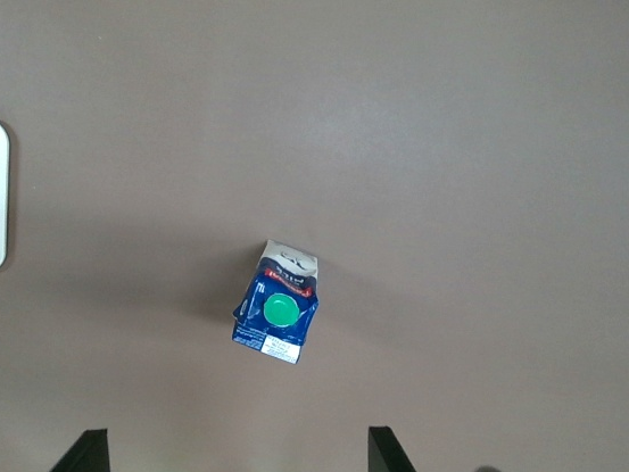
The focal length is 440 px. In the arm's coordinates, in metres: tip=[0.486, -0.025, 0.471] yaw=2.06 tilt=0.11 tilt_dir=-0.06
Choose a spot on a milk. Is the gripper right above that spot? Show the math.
Milk: at (276, 301)
Spot straight below the gripper: (272, 264)
Error right in the image ≈ 0.006 m
Error up in the image ≈ -0.026 m
Image right, in the arm's axes = (cos(yaw), sin(yaw)) = (cos(2.06), sin(2.06)) = (-0.470, 0.883)
Image up, in the arm's axes = (-sin(yaw), cos(yaw)) = (-0.883, -0.470)
Move = error right × image right + error up × image up = 0.006 × (-0.470, 0.883) + (-0.026) × (-0.883, -0.470) = (0.020, 0.018) m
New position = tip + move = (0.486, -0.025) + (0.020, 0.018) = (0.506, -0.007) m
Distance to move = √(0.020² + 0.018²) = 0.027 m
Lined up (within 0.02 m)? 0.027 ≥ 0.02, so no
